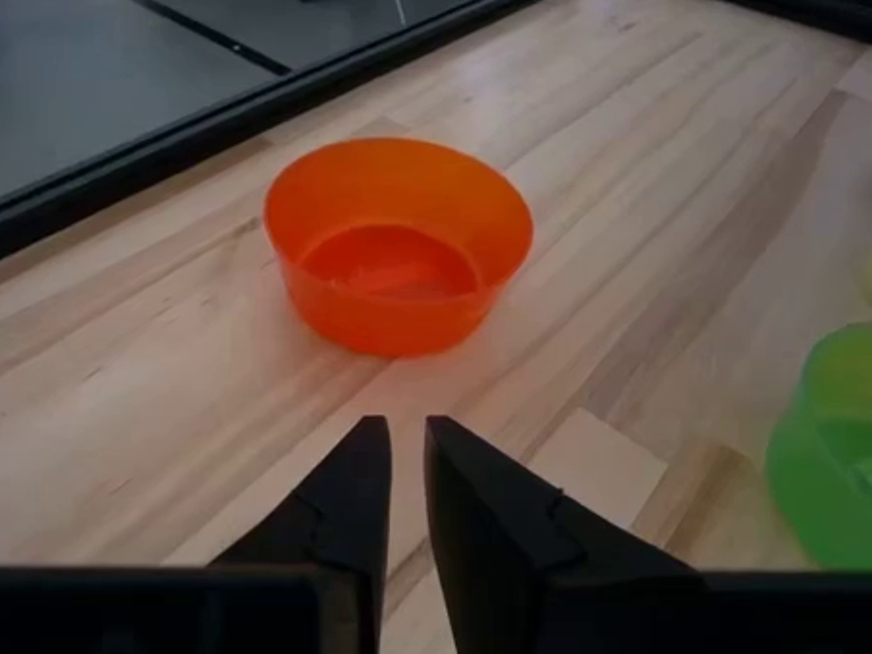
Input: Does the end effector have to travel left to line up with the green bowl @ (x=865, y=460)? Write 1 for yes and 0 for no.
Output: 0
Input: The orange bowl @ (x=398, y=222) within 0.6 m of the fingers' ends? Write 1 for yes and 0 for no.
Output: 1
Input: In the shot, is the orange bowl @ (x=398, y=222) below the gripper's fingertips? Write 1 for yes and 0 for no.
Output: 0.
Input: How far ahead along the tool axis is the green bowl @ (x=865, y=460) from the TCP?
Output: 0.122 m.
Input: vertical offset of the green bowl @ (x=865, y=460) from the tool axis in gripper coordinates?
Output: 0.074 m down.
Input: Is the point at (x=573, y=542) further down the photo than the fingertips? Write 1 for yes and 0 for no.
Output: 1.
